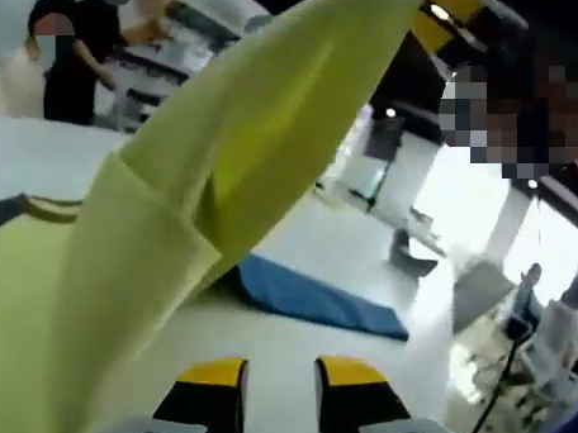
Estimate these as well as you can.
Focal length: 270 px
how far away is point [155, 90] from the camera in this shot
234.1 cm.
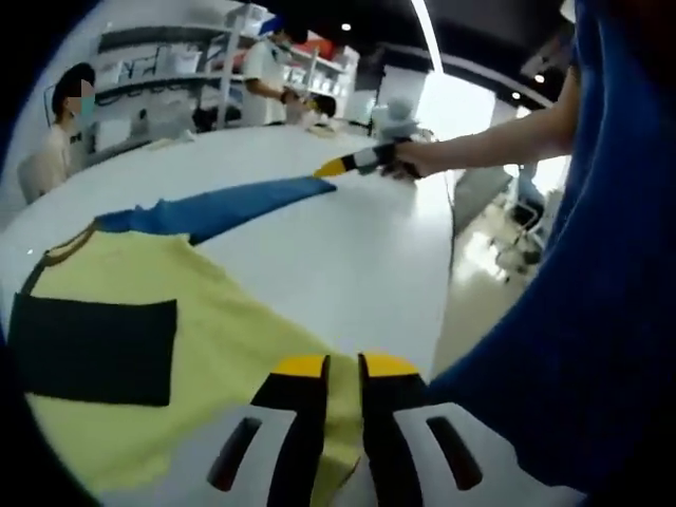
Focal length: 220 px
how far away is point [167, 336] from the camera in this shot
12.6 cm.
